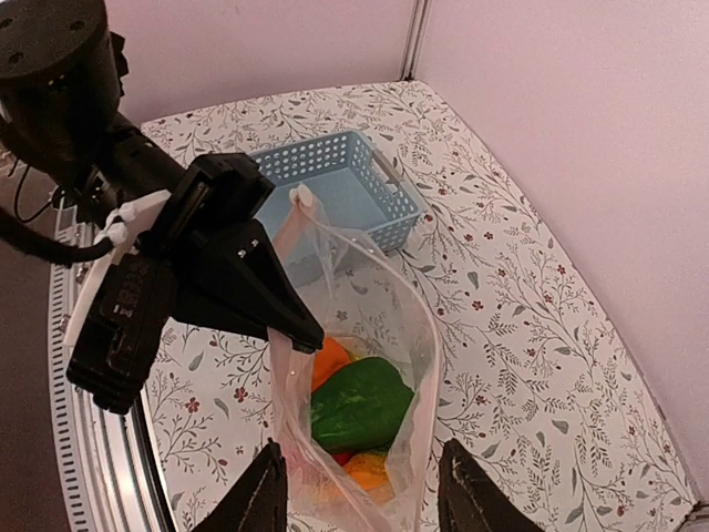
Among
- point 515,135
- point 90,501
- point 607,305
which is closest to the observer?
point 90,501

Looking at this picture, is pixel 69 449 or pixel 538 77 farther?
pixel 538 77

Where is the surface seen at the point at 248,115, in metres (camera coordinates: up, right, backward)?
(0.312, -0.227, -0.736)

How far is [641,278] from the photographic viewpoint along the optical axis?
1.583 ft

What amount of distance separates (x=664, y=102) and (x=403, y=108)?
1.829 ft

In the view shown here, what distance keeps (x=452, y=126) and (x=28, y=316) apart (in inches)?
35.27

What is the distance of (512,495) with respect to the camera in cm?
38.1

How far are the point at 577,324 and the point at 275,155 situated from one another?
55.4 cm

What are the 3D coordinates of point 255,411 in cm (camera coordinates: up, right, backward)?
(-17.7, -12.1, -41.7)

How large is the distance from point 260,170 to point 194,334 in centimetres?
27.3

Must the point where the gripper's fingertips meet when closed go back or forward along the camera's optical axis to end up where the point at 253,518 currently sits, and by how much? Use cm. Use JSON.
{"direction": "back", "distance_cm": 3.1}

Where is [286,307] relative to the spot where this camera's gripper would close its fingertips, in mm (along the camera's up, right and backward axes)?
(30, -36, -93)

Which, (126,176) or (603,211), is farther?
(603,211)

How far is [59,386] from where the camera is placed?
0.384 metres

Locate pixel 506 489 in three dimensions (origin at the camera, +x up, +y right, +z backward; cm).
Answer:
(-28.1, 18.8, -38.7)

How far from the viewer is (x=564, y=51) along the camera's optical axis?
495mm

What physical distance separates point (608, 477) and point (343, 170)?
0.660 meters

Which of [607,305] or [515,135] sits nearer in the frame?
[607,305]

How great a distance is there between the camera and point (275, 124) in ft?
2.375

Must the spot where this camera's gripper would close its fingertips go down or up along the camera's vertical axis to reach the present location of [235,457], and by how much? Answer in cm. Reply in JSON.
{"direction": "down", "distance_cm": 17.2}

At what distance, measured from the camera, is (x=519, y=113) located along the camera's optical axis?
644 mm

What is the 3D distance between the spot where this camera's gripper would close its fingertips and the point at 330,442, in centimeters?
20.9

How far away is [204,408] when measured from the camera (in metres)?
0.410

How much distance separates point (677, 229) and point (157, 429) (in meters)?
0.745

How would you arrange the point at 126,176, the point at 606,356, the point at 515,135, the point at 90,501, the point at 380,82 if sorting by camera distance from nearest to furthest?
1. the point at 126,176
2. the point at 90,501
3. the point at 606,356
4. the point at 515,135
5. the point at 380,82

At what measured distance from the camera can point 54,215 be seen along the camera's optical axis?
0.539 m

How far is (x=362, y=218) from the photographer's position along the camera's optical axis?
1.963ft
